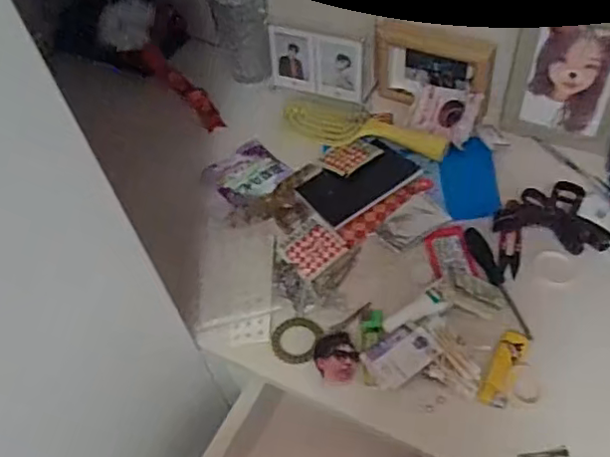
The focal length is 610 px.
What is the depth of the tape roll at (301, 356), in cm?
61.1
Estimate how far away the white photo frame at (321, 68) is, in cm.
79.9
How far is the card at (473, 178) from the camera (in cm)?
71.7
